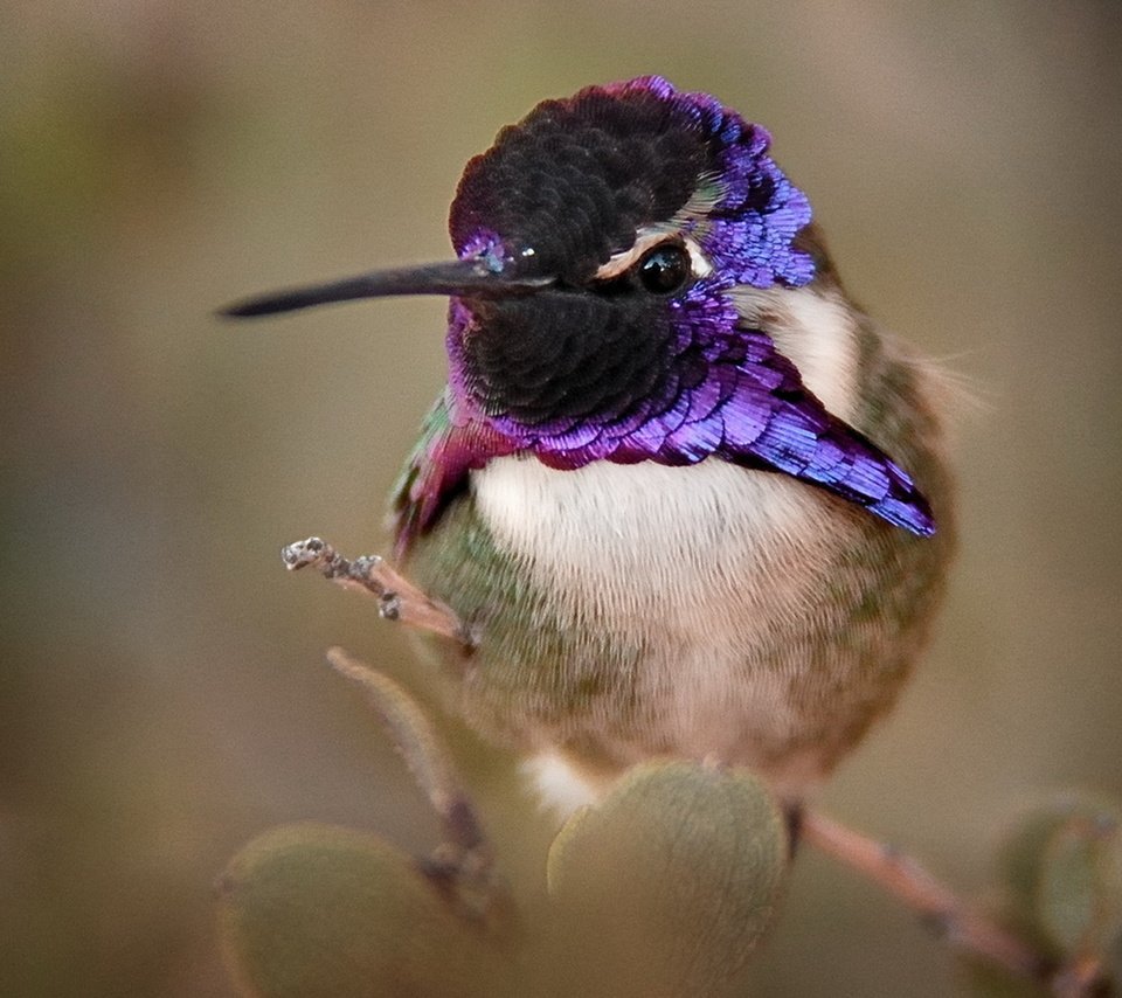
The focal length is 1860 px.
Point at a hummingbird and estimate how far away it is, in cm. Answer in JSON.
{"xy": [665, 456], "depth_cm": 10.3}
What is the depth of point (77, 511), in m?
0.120
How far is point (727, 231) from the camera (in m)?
0.101
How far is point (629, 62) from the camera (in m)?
0.119
